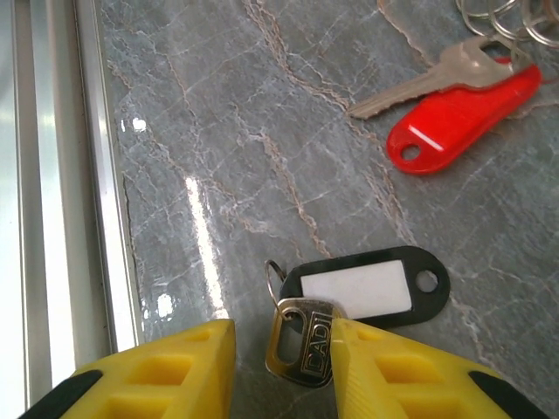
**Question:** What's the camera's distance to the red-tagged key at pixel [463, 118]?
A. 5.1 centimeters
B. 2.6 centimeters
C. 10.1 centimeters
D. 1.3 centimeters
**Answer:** C.

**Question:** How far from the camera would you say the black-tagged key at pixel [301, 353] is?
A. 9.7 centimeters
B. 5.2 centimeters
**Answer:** A.

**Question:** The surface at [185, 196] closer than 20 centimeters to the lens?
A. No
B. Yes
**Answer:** B.

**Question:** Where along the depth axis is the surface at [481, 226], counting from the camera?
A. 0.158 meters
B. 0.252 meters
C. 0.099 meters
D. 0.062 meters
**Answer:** C.

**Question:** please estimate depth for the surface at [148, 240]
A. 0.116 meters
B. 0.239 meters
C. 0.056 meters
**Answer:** A.

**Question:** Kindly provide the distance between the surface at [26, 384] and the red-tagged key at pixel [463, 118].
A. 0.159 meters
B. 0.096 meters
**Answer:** A.

